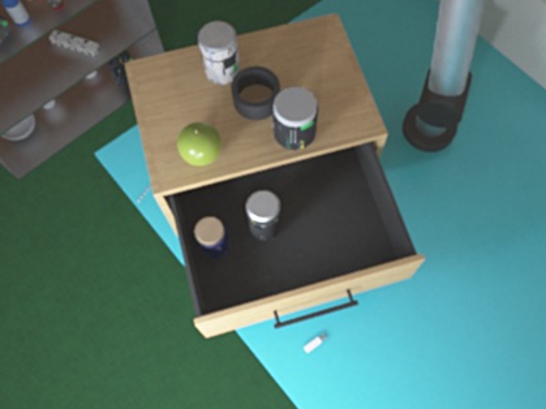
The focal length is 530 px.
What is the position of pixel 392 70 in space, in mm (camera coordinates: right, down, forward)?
(341, -377, 1508)

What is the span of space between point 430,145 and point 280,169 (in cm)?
43.2

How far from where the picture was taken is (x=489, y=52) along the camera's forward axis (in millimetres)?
1525

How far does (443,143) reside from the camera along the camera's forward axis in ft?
4.506

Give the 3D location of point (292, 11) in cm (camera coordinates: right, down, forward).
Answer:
(9.9, -94.4, 262.3)

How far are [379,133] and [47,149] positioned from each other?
1.751 meters

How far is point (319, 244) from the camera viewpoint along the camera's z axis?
1133mm

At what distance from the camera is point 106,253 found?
2156 millimetres

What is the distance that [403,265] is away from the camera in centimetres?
97.4

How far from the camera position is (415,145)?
4.574ft

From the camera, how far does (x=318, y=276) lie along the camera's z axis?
110.5 cm

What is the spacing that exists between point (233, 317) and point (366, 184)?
1.431 feet

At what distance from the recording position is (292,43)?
1.159m

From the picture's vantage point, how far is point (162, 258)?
7.023 ft

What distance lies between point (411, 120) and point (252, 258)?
0.599m

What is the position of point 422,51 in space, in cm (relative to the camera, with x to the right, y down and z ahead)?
(43.3, -44.0, 153.2)

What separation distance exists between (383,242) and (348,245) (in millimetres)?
76
